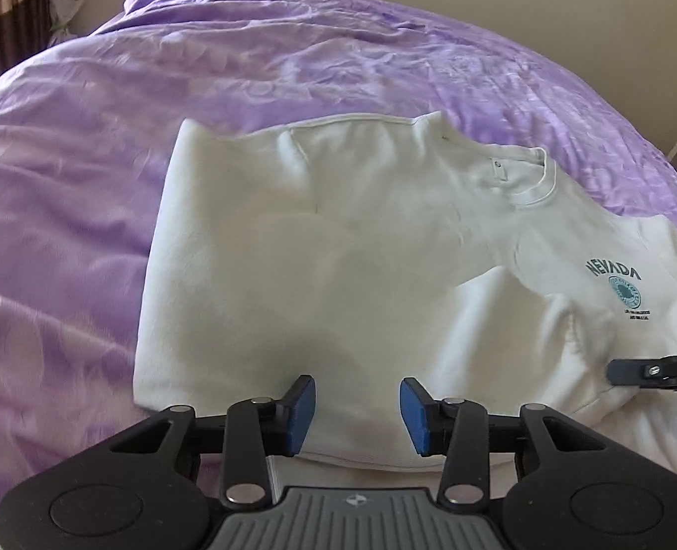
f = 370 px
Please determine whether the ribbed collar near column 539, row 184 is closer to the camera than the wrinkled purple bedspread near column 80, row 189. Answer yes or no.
no
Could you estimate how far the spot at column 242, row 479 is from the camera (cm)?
The spot at column 242, row 479 sits about 6.3 cm away.
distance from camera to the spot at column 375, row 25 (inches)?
It's 25.5 in away.
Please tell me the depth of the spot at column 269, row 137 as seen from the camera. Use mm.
Its depth is about 296 mm.
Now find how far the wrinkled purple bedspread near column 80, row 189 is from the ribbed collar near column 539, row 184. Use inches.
approx 17.3 in
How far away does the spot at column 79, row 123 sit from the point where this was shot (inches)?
Roughly 8.9 in from the viewpoint.
